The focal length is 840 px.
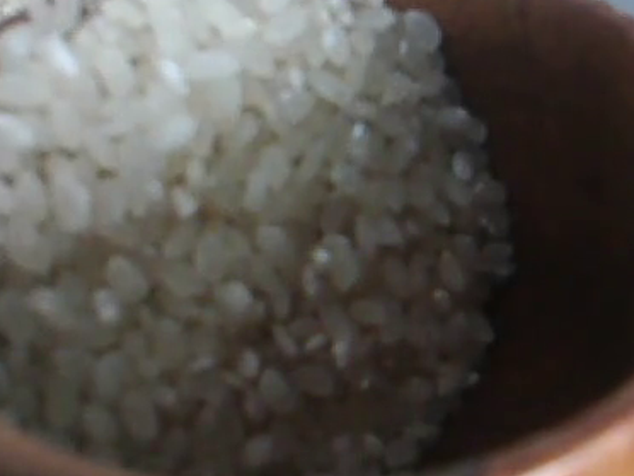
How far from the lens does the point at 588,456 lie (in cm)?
5.6

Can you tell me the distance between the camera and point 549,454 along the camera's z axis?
55 mm

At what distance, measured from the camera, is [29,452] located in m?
0.055

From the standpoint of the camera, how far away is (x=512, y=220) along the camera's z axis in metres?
0.105

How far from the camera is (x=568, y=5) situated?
90mm

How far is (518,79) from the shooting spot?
0.322ft
